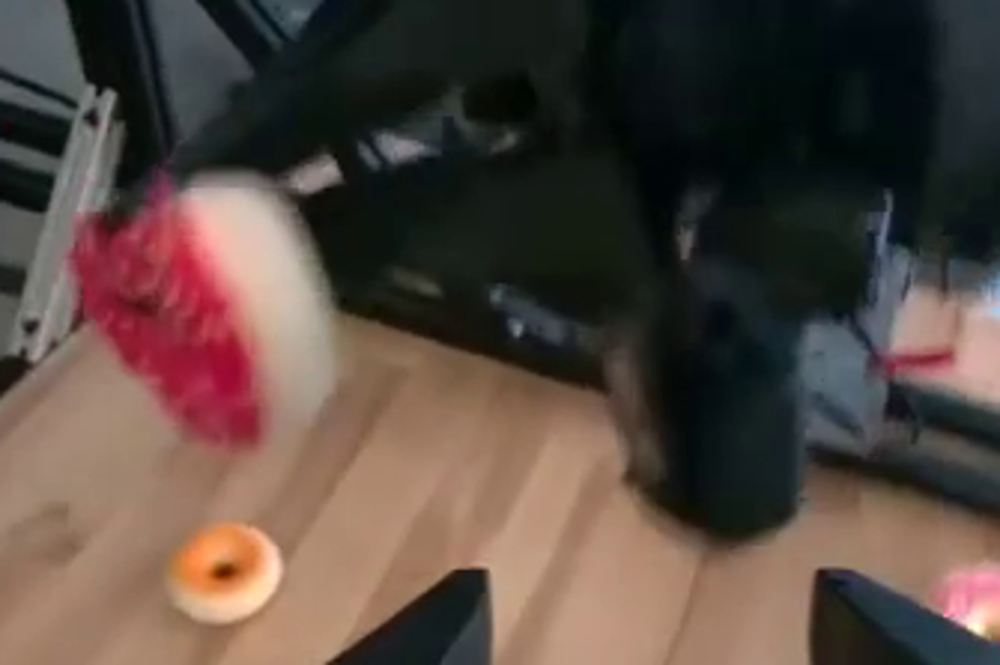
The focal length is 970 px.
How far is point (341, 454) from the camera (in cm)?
51.1
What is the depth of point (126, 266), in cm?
12.8
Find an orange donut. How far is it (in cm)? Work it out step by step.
Position in the image: (222, 571)
Edges: (185, 614), (265, 534)
Apparent size = √((265 - 185)² + (614 - 534)²) = 113 px
Actual size ≈ 4.9 cm
Depth = focal length × actual size / apparent size = 970 × 4.9 / 113 = 42.1 cm
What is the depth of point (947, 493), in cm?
53.2
